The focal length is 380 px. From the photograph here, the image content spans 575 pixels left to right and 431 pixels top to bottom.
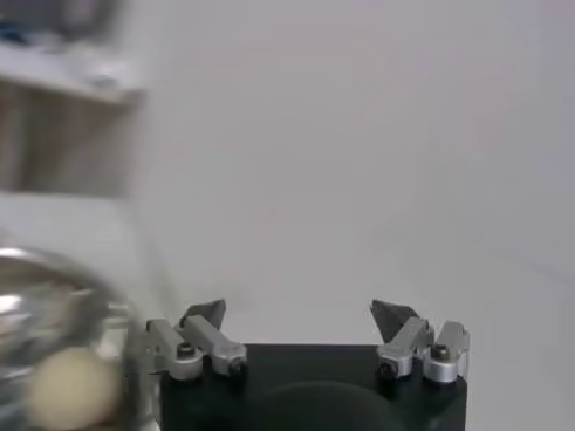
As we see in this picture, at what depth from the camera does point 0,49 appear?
28.87 inches

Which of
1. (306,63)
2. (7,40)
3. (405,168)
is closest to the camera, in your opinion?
(405,168)

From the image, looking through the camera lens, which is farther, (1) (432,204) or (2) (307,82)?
(2) (307,82)

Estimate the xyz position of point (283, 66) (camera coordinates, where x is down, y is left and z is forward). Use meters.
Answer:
(-0.199, 0.005, 0.511)

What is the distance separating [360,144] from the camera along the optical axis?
15.97 inches

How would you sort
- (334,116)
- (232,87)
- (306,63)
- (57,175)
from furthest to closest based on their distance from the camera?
(57,175) > (232,87) > (306,63) > (334,116)

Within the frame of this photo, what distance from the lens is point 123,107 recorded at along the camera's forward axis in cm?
91.9

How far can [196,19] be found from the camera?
695mm

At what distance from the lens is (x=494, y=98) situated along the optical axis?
304mm

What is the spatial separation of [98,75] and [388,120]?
71.8 centimetres

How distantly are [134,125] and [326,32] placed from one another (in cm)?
57.8

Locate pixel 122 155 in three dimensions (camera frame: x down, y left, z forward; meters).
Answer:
(-0.145, 0.398, 0.914)

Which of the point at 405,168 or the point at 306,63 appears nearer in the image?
the point at 405,168

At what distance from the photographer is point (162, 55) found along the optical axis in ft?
2.59

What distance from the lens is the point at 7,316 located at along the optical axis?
0.40 metres

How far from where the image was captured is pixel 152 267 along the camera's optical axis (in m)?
0.75

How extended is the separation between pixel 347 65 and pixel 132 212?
623mm

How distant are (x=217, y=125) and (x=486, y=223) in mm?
455

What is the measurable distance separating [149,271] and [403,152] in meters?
0.56

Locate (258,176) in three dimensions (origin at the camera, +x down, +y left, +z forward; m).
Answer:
(-0.055, 0.042, 0.544)

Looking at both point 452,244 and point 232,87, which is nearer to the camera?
point 452,244

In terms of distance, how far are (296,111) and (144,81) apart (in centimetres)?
51.1

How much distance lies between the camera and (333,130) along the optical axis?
0.44 m
